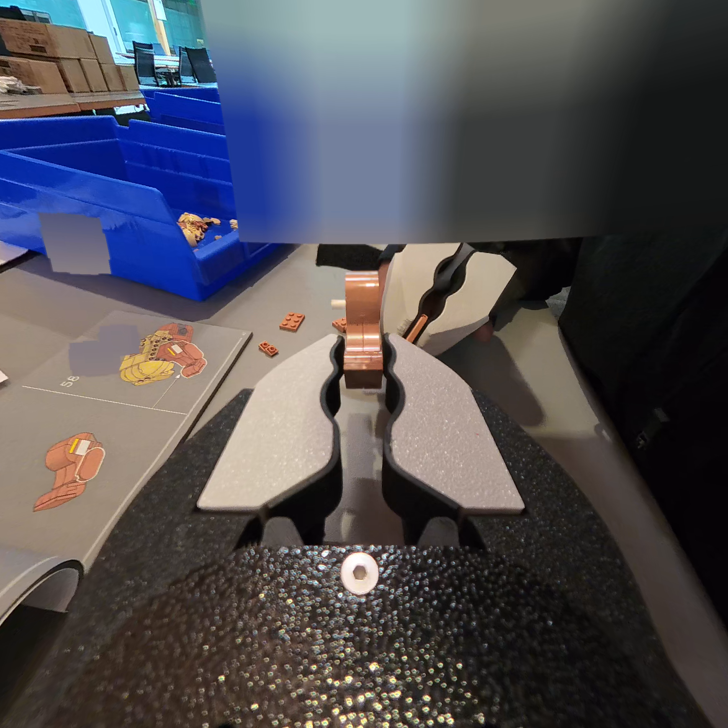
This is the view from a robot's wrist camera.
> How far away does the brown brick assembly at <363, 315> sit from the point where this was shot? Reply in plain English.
The image puts the brown brick assembly at <363, 315> at a depth of 13.7 centimetres.
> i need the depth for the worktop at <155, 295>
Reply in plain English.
The worktop at <155, 295> lies at roughly 30.5 centimetres from the camera.
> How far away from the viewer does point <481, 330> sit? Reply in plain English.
Point <481, 330> has a depth from the camera of 19.9 centimetres.
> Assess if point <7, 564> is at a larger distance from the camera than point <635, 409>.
No.
